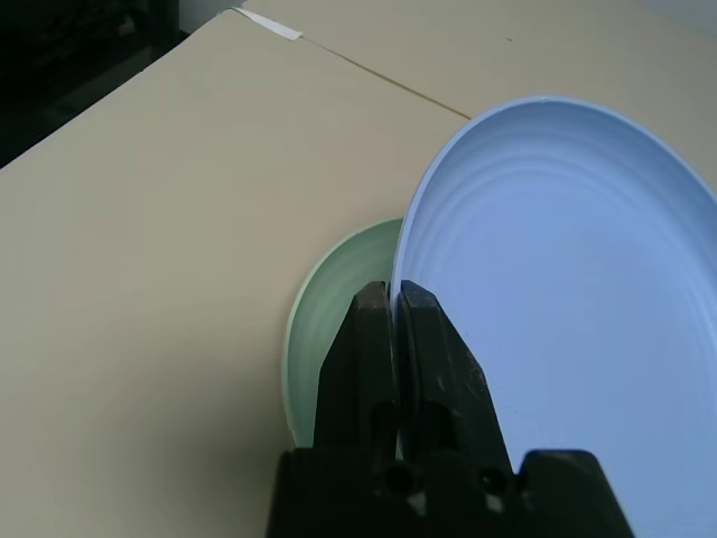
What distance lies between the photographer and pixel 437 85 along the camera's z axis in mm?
418

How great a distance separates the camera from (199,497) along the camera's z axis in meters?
0.17

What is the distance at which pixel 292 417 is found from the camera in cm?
19.1

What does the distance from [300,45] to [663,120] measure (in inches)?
17.31

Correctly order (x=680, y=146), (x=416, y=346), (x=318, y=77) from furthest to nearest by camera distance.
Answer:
(x=680, y=146)
(x=318, y=77)
(x=416, y=346)

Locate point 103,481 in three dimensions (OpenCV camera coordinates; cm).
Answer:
(-9.5, 7.9, 16.4)

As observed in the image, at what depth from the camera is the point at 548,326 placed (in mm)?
173

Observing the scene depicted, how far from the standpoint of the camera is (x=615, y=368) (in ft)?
0.58

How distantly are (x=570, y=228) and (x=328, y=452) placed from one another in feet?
0.52

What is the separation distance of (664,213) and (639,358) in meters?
0.07

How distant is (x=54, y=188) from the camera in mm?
232

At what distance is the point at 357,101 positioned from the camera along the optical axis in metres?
0.36

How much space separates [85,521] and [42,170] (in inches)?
7.14

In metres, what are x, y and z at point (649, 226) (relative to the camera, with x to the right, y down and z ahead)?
(0.130, -0.019, 0.195)

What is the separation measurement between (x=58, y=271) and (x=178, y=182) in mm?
82

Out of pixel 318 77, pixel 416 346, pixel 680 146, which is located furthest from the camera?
pixel 680 146

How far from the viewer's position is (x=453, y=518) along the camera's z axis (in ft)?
0.18

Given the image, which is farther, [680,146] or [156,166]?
[680,146]

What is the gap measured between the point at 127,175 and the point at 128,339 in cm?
10.5

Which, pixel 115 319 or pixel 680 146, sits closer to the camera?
pixel 115 319

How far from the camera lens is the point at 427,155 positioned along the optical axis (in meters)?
0.35

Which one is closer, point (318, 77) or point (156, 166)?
point (156, 166)

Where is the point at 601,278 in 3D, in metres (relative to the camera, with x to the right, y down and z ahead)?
(0.102, 0.003, 0.184)
